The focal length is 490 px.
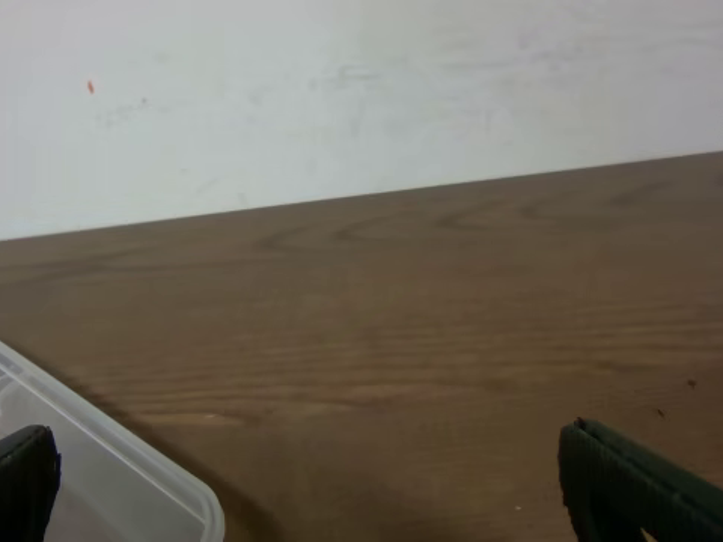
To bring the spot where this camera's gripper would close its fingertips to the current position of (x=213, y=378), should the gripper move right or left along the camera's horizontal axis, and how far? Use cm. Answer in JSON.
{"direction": "left", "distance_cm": 10.1}

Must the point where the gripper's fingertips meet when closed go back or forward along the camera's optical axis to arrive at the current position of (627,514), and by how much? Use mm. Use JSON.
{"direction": "back", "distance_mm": 27}

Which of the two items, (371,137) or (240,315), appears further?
(371,137)

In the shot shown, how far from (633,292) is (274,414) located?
0.305 m

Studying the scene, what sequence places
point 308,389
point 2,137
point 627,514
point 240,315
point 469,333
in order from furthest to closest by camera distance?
point 2,137
point 240,315
point 469,333
point 308,389
point 627,514

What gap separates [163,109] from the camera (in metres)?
0.527

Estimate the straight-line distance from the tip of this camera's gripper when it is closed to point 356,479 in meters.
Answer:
0.200

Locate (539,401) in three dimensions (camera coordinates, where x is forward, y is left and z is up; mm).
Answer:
(320, -113, -83)

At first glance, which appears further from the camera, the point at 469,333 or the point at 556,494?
the point at 469,333

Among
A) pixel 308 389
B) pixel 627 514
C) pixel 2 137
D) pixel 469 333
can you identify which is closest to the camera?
pixel 627 514

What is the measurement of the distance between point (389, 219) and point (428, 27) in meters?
0.209

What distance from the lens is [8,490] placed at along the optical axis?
0.221 ft

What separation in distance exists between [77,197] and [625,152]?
68.7 centimetres

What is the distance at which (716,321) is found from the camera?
0.379 m

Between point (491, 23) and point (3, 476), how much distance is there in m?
0.591

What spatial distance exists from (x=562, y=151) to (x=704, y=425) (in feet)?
1.361

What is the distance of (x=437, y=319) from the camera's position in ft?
1.301

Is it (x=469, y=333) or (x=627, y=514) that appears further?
(x=469, y=333)

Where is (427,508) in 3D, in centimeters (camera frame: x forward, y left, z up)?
(26.1, -3.4, -12.5)

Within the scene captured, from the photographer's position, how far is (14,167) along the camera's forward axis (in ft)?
1.746

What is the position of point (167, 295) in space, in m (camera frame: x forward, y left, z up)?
(0.447, 0.182, -0.023)

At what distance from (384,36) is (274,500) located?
46.6cm

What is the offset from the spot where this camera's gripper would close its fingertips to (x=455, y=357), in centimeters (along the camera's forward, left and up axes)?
(26.4, -7.5, -2.9)

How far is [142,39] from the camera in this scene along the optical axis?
48.8 centimetres

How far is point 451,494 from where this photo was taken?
0.267 metres

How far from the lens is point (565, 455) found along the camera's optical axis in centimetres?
8.3

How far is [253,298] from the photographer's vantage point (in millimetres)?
435
